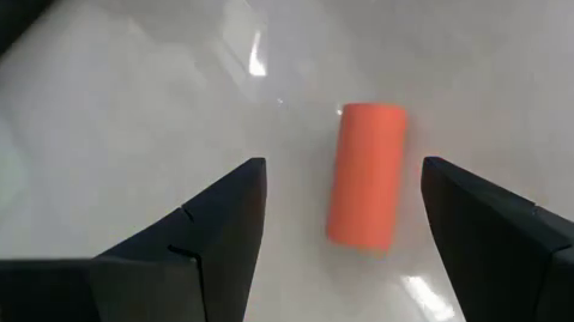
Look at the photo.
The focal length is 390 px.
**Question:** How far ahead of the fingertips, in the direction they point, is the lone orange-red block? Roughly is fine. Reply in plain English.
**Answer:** The gripper's remaining advance to be level with the lone orange-red block is 54 mm.

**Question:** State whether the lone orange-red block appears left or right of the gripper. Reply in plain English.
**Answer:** To center on the lone orange-red block, the arm must translate right.

